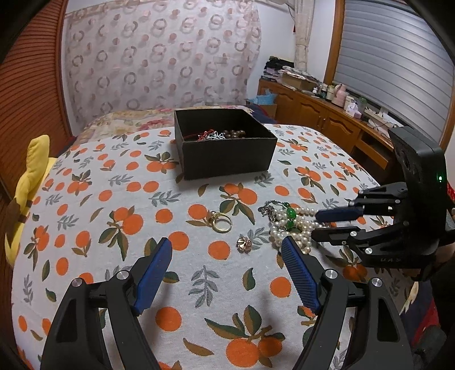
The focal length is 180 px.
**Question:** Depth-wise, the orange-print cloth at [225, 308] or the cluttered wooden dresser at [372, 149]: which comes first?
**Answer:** The orange-print cloth

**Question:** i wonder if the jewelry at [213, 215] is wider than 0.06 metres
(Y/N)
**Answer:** N

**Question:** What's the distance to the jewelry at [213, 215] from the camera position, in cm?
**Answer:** About 19.0 centimetres

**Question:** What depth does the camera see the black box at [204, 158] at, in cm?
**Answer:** About 21.1 centimetres

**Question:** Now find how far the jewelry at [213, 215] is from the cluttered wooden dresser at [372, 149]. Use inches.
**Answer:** About 54.0 inches

